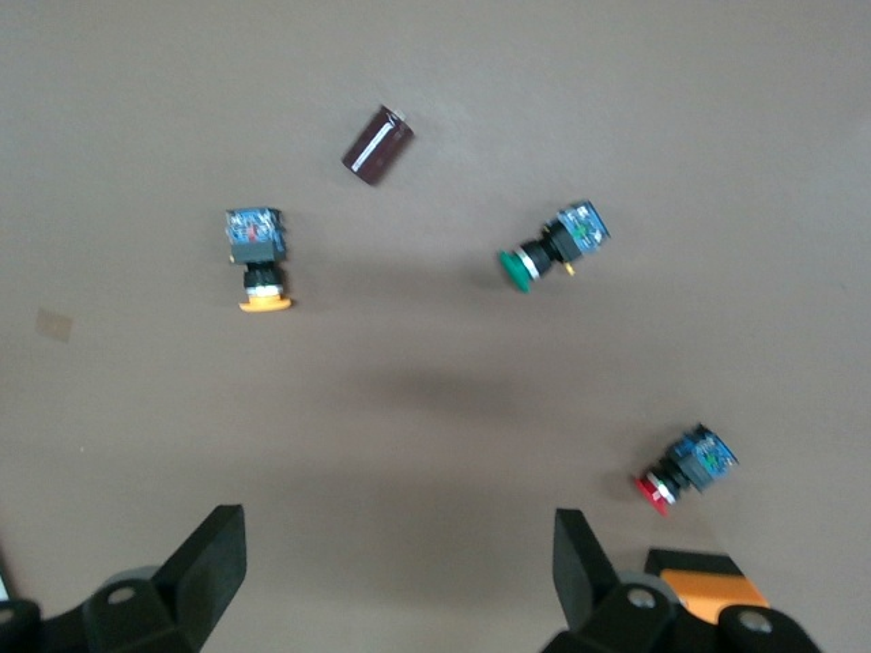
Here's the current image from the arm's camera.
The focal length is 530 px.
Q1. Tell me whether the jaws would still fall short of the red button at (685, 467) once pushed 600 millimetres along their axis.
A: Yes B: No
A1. B

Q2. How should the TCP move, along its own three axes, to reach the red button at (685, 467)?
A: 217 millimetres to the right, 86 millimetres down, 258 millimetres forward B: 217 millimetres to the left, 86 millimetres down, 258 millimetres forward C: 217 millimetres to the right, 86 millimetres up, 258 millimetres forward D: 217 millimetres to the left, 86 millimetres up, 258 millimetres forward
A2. A

